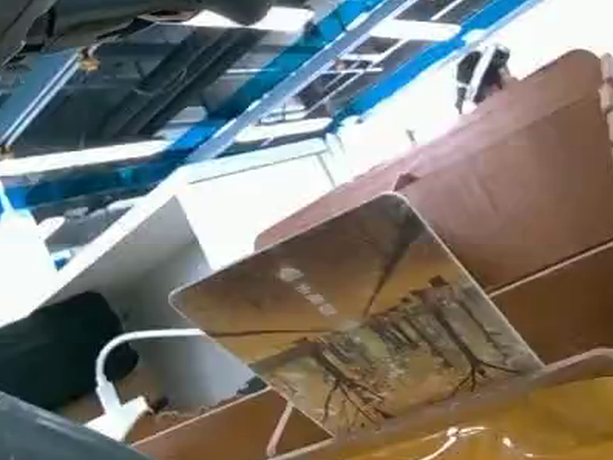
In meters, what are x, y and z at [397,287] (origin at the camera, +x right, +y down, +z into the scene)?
(0.017, 0.011, 0.123)

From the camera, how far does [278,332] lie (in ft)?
0.458

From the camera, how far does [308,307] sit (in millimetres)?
132

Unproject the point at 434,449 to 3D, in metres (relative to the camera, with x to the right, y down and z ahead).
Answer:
(0.027, 0.047, 0.141)

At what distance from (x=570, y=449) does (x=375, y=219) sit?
0.061 metres

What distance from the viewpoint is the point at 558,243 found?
261mm

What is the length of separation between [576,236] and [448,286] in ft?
0.524

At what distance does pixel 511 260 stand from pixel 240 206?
1.234ft

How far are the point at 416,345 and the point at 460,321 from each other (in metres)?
0.012

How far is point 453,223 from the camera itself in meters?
0.281

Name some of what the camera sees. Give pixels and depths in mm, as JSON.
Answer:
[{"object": "card", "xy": [358, 324], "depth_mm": 133}]

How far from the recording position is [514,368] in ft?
0.429

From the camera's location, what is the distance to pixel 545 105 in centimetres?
25.8

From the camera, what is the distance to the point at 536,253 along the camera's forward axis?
26.6 cm

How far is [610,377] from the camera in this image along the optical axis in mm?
118
